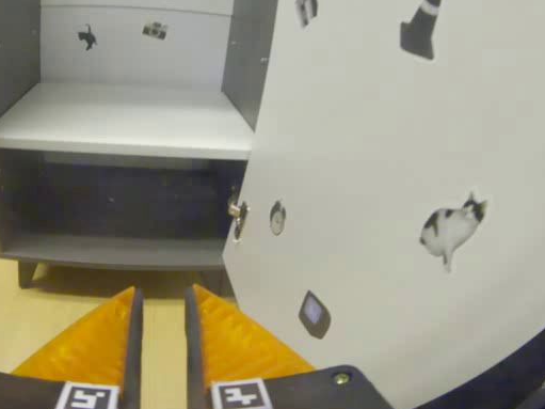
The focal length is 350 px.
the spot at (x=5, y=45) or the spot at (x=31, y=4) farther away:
the spot at (x=31, y=4)
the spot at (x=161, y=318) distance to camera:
0.509 meters
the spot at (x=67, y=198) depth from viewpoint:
0.533 meters
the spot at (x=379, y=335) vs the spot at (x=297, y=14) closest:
the spot at (x=379, y=335)
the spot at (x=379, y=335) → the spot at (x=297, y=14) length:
0.322 meters
